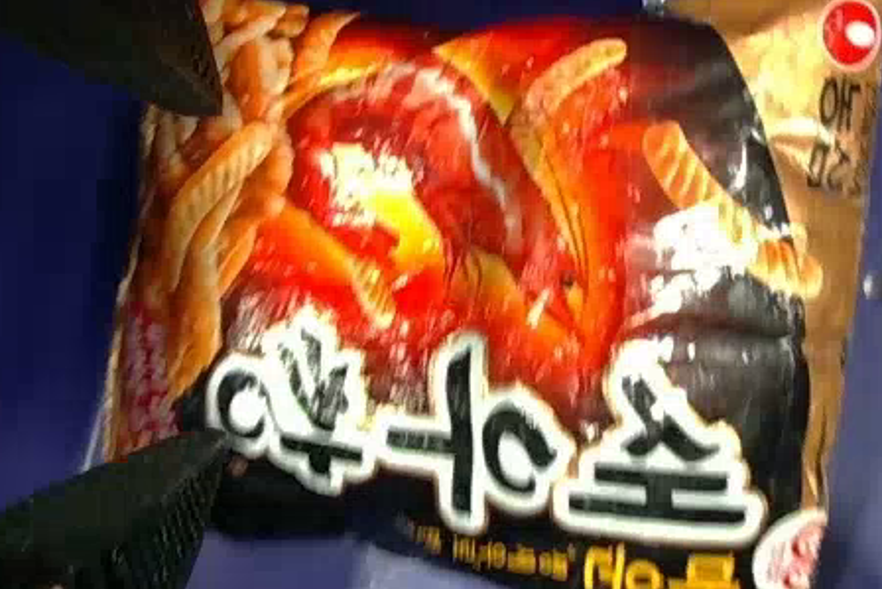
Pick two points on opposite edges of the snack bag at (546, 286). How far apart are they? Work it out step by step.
Real size ≈ 18.8 cm
Edges: (138, 234), (849, 325)
Apparent size = sqrt((849 - 138)^2 + (325 - 234)^2) = 717 px
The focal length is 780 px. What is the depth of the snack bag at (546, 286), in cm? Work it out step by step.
Depth = focal length * real size / apparent size = 780 * 18.8 / 717 = 20.5 cm
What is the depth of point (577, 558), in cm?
18.7
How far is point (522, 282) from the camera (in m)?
0.188
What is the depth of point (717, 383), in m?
0.177
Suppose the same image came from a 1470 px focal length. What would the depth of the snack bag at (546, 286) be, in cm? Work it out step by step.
Depth = focal length * real size / apparent size = 1470 * 18.8 / 717 = 38.5 cm
